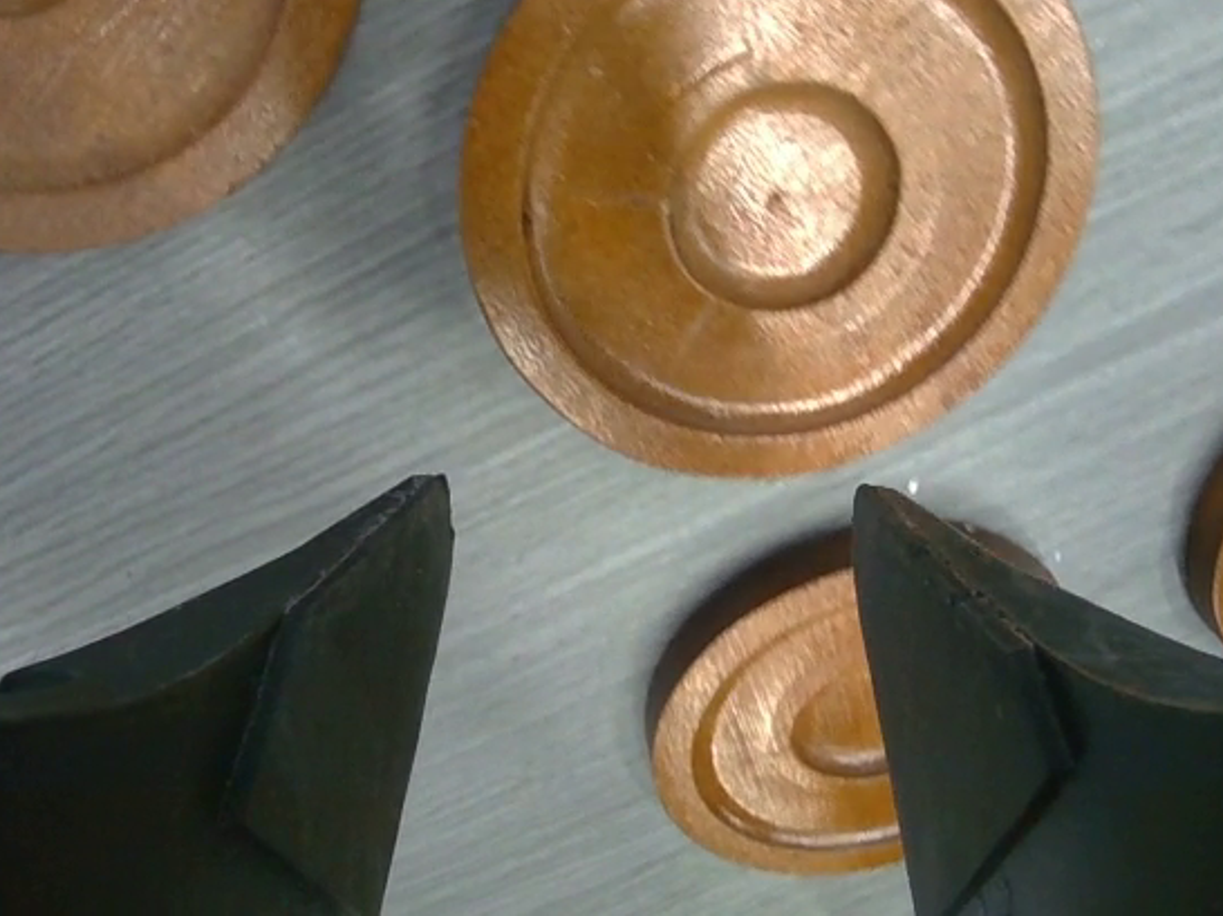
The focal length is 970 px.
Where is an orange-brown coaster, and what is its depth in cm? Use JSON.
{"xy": [787, 133], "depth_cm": 16.1}
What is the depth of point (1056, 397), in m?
0.205
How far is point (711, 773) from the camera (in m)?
0.229
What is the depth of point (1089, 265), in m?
0.190
